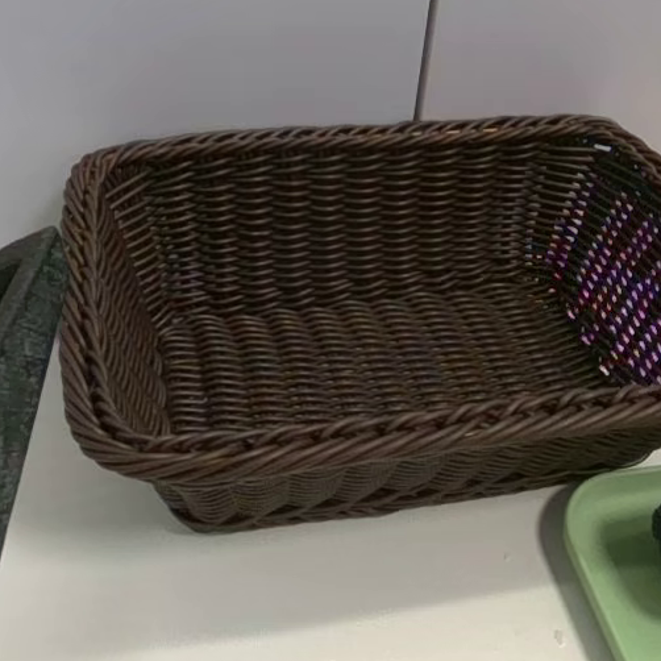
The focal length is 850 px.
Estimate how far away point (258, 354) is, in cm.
44.4
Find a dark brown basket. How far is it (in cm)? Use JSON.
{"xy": [382, 321], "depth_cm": 47.1}
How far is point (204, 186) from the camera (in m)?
0.431
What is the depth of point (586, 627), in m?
0.351
